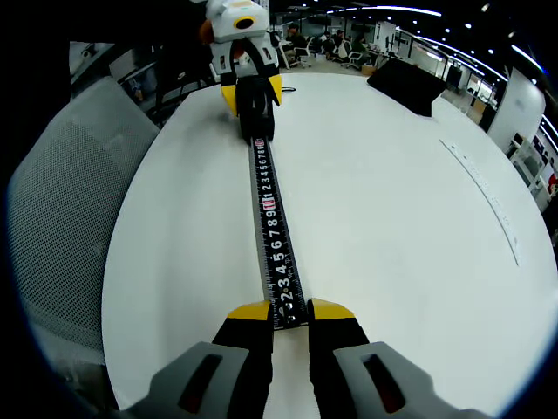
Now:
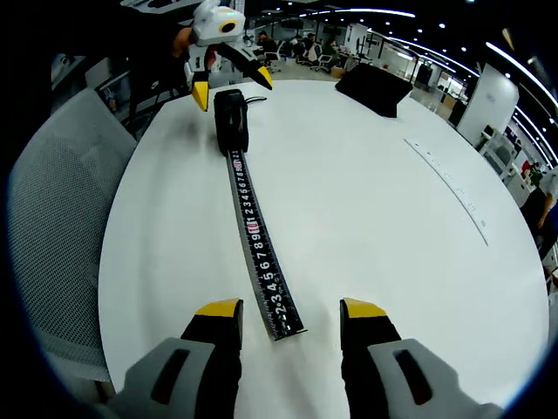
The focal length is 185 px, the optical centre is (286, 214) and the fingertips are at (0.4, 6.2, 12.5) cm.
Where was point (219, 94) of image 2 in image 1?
[242, 80]
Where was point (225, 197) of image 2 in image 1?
[244, 187]
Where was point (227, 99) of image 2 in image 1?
[251, 84]
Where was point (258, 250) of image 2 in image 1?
[273, 238]
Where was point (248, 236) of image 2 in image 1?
[263, 223]
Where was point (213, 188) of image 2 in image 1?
[232, 179]
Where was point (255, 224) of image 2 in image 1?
[272, 209]
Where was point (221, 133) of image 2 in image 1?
[243, 120]
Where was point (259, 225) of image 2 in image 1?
[277, 210]
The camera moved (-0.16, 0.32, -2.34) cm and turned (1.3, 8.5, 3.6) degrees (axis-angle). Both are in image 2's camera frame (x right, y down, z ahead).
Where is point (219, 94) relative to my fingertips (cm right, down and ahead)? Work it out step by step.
In image 1: (242, 80)
Lens distortion: too large to triangulate
Depth by eye ≈ 20.7 cm
Right of the camera ≈ -9.4 cm
Down from the camera ≈ -16.6 cm
From the fingertips = (right, down, depth) - fingertips = (-9.4, -16.6, 20.7) - (0.4, 6.2, 12.5) = (-9.8, -22.8, 8.2) cm
Between the fingers? no
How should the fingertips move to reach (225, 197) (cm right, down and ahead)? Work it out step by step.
In image 1: (244, 187)
Lens distortion: too large to triangulate
Depth by eye ≈ 20.8 cm
Right of the camera ≈ -7.1 cm
Down from the camera ≈ -1.9 cm
From the fingertips = (right, down, depth) - fingertips = (-7.1, -1.9, 20.8) - (0.4, 6.2, 12.5) = (-7.5, -8.1, 8.3) cm
Between the fingers? no
